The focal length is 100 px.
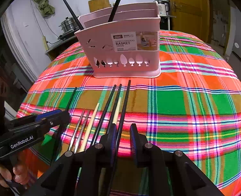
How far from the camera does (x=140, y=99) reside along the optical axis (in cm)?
15.0

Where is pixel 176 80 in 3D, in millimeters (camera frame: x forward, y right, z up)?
(158, 100, 32)

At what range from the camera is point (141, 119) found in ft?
0.428

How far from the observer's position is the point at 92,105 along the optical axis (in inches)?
6.46

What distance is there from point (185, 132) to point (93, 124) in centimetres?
13.0

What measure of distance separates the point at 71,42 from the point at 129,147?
1527 mm

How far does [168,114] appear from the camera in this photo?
4.95 inches

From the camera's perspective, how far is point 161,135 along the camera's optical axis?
11.0cm

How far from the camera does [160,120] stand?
0.403 ft

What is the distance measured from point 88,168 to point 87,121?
0.103m

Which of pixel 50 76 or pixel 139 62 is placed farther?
pixel 50 76

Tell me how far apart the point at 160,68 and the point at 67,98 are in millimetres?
205

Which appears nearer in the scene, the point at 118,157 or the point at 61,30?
the point at 118,157

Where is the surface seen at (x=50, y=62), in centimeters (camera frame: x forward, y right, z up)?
(112.7, -103.5, 53.5)

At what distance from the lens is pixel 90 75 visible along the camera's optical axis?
22.2 centimetres

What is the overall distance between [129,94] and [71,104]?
11.3cm

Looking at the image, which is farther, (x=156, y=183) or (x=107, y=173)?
(x=107, y=173)

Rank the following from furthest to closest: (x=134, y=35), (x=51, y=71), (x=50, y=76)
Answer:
(x=51, y=71)
(x=50, y=76)
(x=134, y=35)

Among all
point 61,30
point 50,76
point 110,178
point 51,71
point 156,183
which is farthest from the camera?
point 61,30

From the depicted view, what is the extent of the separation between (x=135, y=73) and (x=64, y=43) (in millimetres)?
1483

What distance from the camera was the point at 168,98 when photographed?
0.459 ft

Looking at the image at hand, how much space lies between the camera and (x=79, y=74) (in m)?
0.235

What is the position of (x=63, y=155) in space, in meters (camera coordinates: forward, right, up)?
(0.059, -0.045, -0.045)
